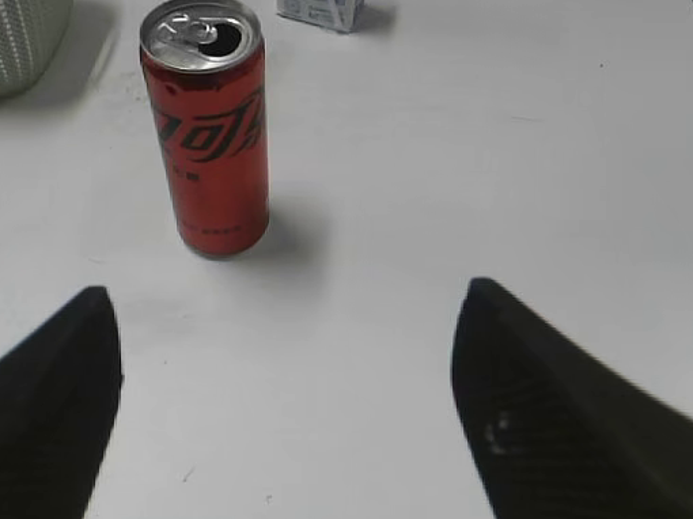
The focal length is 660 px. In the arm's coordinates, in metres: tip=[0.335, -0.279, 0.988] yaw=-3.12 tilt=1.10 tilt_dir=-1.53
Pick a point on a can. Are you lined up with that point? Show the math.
Can: pixel (203, 42)
Spot straight below the gripper: below the image
Offset right in the image ≈ -0.036 m
Offset up in the image ≈ 0.170 m
Image right, in the arm's axes = (cos(yaw), sin(yaw)) = (cos(-3.12), sin(-3.12)) = (-1.000, -0.022)
Image up, in the arm's axes = (-sin(yaw), cos(yaw)) = (0.022, -1.000)
Move = offset right × image right + offset up × image up = -0.036 × (-1.000, -0.022) + 0.170 × (0.022, -1.000) = (0.040, -0.169) m
Target = tip + move = (0.335, -0.279) + (0.040, -0.169) = (0.375, -0.448) m
Distance to move = √(0.040² + (-0.169)²) = 0.174 m
Lined up (within 0.02 m)? 0.174 ≥ 0.02, so no
